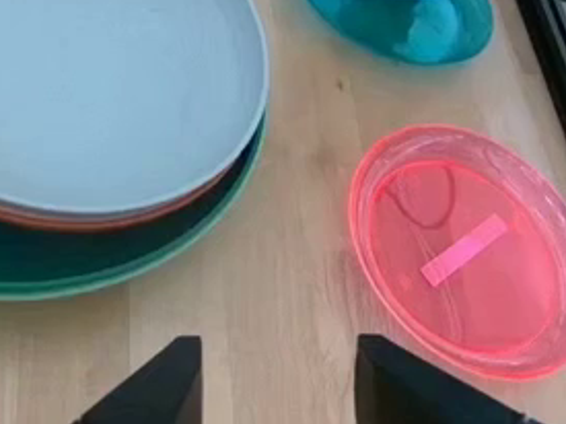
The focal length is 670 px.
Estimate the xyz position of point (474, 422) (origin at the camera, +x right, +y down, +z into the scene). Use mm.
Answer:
(21, 23, 75)

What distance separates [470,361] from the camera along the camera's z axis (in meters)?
0.340

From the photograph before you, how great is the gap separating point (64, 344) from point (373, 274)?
0.521 ft

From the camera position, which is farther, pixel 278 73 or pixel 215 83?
pixel 278 73

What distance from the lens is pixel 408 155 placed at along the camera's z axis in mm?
399

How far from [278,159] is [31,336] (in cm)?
16.4

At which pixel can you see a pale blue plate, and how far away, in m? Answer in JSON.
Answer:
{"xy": [40, 40], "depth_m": 0.296}

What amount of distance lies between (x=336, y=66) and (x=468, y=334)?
17.9 cm

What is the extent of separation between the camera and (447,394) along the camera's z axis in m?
0.083

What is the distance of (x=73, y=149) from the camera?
0.275m

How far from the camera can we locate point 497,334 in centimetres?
36.0

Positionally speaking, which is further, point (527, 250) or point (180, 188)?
point (527, 250)

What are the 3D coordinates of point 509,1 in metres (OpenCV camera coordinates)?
(0.167, -0.157, 0.527)

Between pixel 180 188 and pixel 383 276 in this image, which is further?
pixel 383 276

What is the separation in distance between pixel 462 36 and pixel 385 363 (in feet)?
1.387

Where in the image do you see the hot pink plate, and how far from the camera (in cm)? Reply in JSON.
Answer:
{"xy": [470, 254], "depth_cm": 38.3}

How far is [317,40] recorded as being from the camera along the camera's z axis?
16.86 inches

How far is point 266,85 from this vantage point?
31.3cm

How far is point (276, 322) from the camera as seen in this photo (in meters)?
0.319
